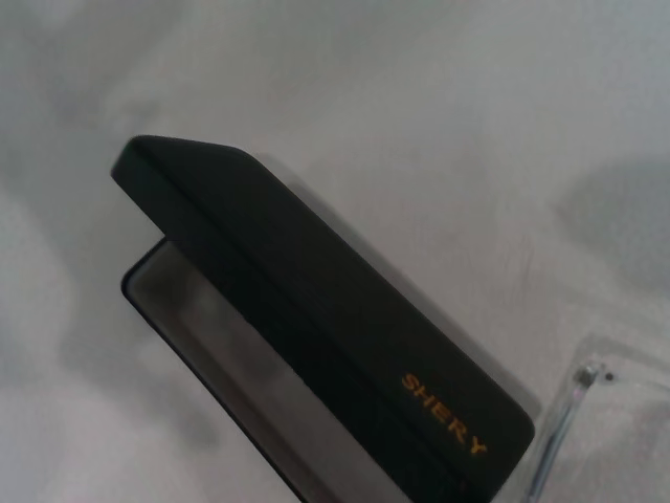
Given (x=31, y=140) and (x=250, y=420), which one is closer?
(x=250, y=420)

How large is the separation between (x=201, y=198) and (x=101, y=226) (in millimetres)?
116

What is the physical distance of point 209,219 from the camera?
20.5cm

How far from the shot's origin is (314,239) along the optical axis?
24.2 cm

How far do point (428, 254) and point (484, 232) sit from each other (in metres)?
0.03

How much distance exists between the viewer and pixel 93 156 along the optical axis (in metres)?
0.32

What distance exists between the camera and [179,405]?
0.27 meters

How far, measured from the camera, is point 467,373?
8.63 inches

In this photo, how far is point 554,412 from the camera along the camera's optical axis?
9.43 inches

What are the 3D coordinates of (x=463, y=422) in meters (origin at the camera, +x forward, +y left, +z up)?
(0.187, -0.035, -0.050)

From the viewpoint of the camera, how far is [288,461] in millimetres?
254

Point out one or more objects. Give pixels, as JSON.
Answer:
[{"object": "black glasses case", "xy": [315, 347]}]

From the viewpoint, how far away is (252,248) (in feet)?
0.67

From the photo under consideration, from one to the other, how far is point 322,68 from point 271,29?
0.04m

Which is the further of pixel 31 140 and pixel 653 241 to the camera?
pixel 31 140

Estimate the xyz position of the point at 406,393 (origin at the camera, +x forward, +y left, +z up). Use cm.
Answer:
(18.5, -1.9, -4.1)

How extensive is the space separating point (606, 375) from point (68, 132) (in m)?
0.27
